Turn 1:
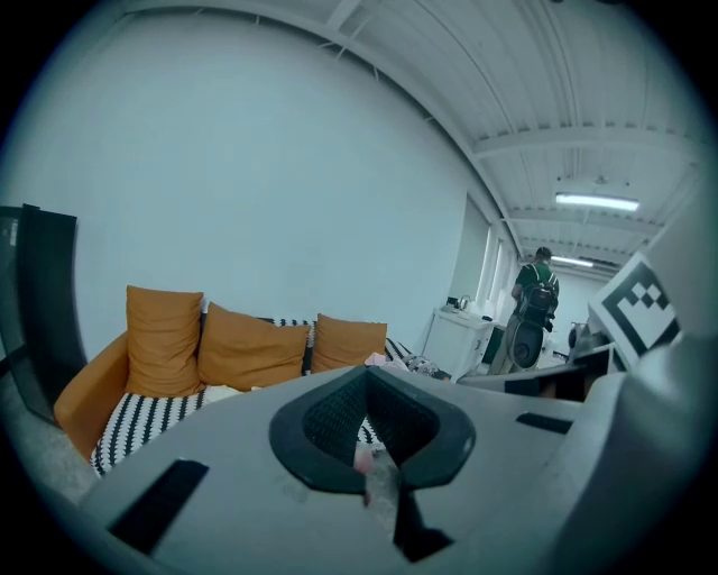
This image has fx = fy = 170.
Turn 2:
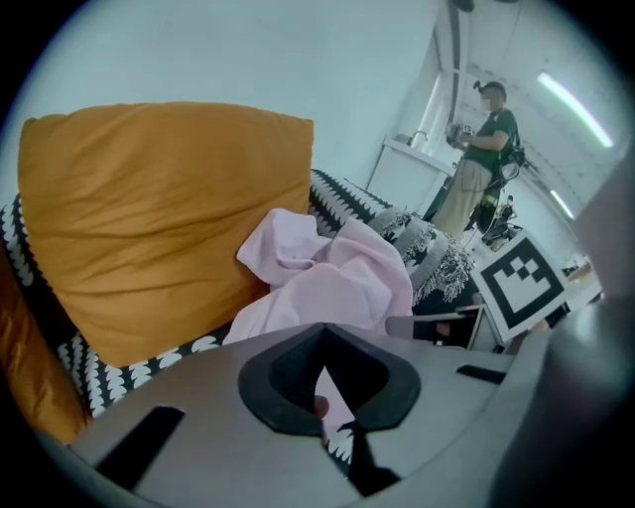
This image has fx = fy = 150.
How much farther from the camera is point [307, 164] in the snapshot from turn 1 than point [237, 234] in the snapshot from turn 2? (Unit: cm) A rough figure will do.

63cm

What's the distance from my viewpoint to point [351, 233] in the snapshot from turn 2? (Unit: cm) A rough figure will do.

26cm

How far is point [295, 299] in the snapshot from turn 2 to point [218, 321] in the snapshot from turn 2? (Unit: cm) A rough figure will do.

14cm

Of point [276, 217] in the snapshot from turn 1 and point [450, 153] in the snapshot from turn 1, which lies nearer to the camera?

Point [276, 217] in the snapshot from turn 1

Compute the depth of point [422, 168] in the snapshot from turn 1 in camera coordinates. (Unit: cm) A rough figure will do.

133cm

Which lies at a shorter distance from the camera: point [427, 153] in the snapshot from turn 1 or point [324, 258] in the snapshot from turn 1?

Point [324, 258] in the snapshot from turn 1

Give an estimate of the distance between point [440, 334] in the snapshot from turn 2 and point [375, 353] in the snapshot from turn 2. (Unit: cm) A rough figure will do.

12cm

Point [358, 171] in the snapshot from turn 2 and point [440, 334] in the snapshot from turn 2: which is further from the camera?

Point [358, 171] in the snapshot from turn 2

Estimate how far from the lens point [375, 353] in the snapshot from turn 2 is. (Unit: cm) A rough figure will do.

6cm

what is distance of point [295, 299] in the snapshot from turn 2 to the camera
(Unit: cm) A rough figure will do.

18cm

